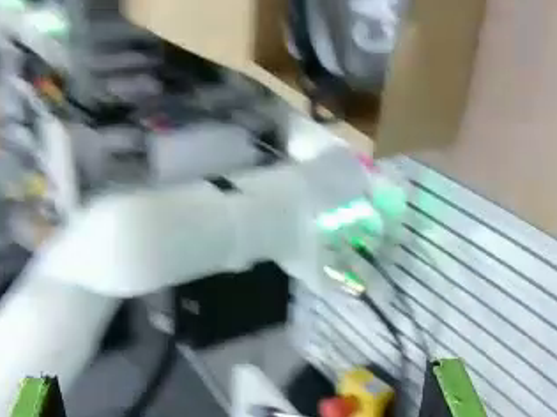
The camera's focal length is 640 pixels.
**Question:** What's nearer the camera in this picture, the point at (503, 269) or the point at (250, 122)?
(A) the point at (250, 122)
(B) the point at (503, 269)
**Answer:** B

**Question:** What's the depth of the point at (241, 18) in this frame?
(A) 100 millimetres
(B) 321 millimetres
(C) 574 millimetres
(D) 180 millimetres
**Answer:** C

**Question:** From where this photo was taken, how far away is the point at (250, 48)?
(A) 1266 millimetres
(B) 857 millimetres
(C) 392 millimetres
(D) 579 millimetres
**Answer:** D

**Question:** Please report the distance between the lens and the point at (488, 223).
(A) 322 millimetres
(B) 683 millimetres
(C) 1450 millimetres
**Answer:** B

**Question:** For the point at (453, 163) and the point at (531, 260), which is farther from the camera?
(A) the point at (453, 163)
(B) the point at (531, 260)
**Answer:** B

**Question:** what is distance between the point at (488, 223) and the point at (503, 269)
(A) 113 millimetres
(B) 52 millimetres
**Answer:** B

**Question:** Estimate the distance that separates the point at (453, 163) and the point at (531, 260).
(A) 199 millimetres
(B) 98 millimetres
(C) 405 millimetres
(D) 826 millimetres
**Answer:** A

